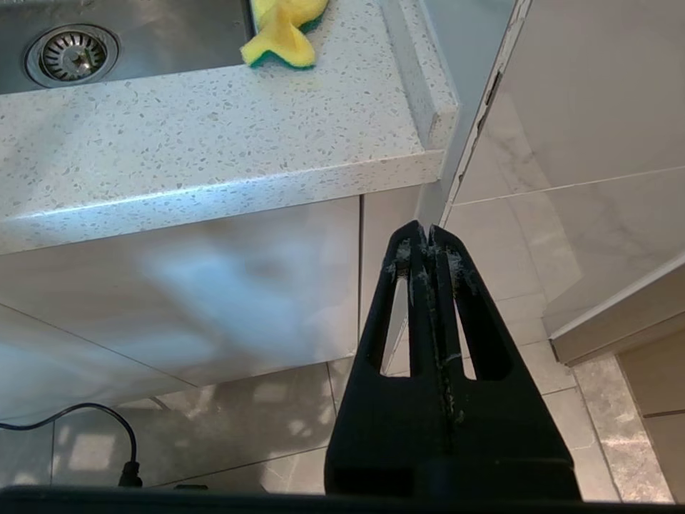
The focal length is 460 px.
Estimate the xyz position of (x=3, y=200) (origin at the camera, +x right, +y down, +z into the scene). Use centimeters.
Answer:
(-20.4, -3.4, 29.8)

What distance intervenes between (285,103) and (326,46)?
0.059m

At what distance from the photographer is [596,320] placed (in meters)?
0.828

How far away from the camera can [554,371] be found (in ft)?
3.271

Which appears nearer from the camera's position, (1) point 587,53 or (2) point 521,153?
(1) point 587,53

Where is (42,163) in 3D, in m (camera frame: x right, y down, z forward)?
(-0.187, -0.059, 0.307)

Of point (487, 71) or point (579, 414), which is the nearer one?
point (487, 71)

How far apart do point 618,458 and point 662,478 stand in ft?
0.358

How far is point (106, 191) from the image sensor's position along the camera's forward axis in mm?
298

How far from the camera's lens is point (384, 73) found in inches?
12.88

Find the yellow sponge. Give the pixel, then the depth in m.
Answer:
(282, 31), 0.318 m

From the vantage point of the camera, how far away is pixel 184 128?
31.5cm

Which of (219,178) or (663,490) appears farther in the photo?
(663,490)

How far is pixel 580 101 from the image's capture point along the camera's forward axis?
0.252m

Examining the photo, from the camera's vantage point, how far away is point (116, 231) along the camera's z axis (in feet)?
1.044

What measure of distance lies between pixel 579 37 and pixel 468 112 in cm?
6.5

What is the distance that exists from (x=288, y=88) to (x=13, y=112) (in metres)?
0.181

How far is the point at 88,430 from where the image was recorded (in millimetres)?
978
